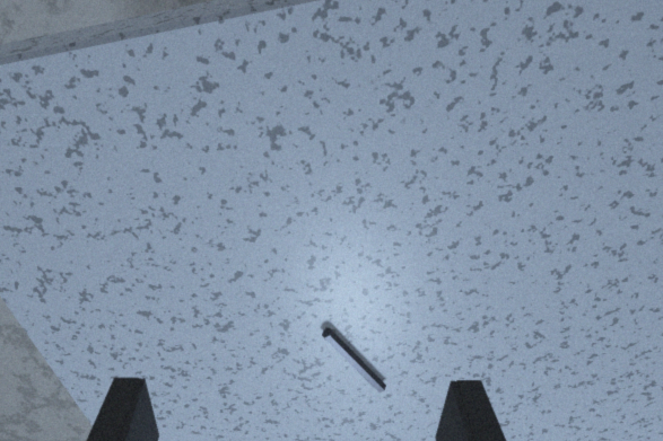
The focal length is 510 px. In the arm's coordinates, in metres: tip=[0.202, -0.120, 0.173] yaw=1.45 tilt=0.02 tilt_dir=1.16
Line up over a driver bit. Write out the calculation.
Driver bit: pixel (354, 359)
Where the gripper would land: (295, 187)
Gap right in the image ≈ 0.030 m
Gap up in the image ≈ -0.095 m
Image right, in the arm's axes = (cos(yaw), sin(yaw)) = (cos(1.45), sin(1.45)) = (0.121, 0.993)
Image up, in the arm's axes = (-sin(yaw), cos(yaw)) = (-0.993, 0.121)
Move = gap right × image right + gap up × image up = 0.030 × (0.121, 0.993) + (-0.095) × (-0.993, 0.121) = (0.098, 0.018) m
New position = tip + move = (0.202, -0.120) + (0.098, 0.018) = (0.300, -0.102) m
Distance to move = √(0.098² + 0.018²) = 0.100 m
Lined up to begin with (within 0.02 m)? 0.100 ≥ 0.02, so no
